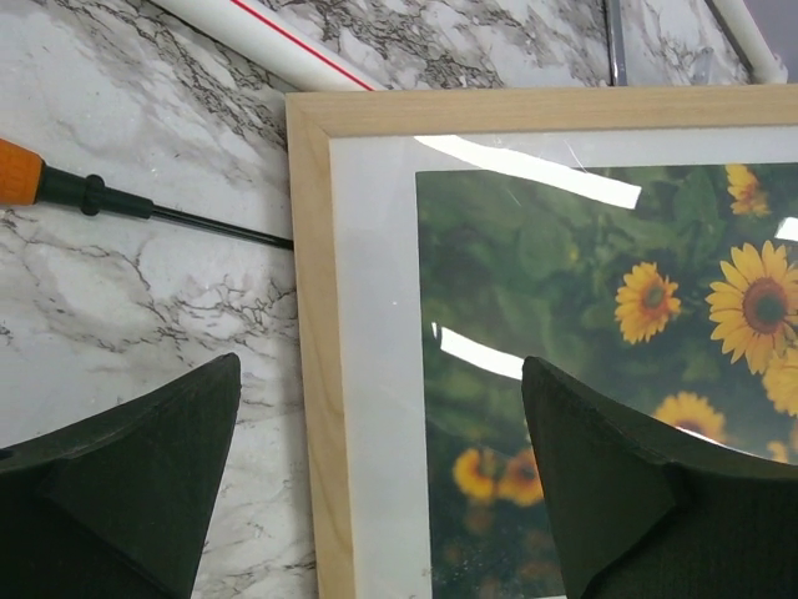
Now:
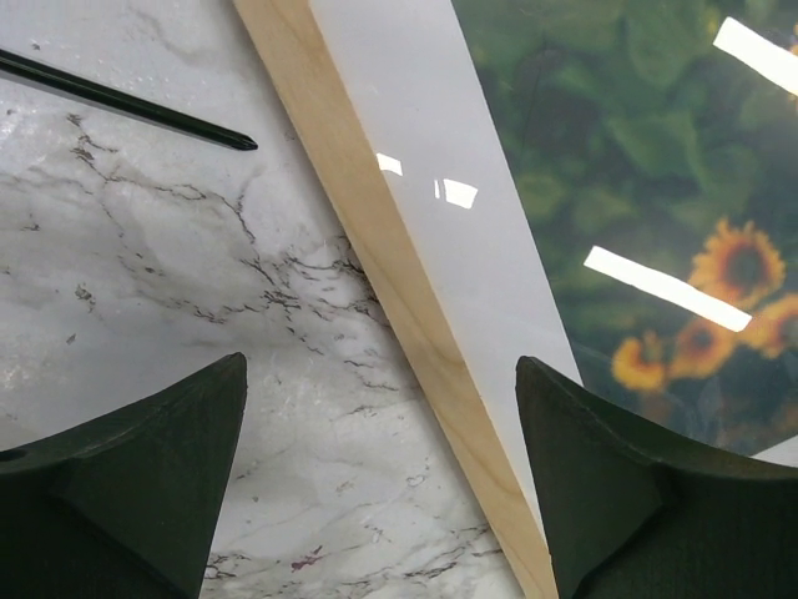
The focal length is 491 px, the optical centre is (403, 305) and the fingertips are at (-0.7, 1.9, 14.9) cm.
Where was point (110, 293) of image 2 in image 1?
[26, 330]
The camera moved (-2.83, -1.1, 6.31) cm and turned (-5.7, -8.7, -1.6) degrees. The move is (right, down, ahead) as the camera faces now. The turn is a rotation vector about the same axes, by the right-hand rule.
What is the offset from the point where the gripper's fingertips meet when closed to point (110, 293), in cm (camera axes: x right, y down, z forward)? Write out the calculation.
Match in image 1: (26, 330)
Lens distortion: small, but the parallax is too slight for a reliable depth
Estimated depth ≈ 15.8 cm
Right of the camera = (x - centre x) * depth / focal length = (110 - 403) * 15.8 / 491 = -9.4 cm
Down from the camera = (y - centre y) * depth / focal length = (293 - 305) * 15.8 / 491 = -0.4 cm
From the fingertips = (right, down, depth) - fingertips = (-9.4, -0.4, 15.8) - (-0.7, 1.9, 14.9) = (-8.7, -2.3, 0.9) cm
Between the fingers? no
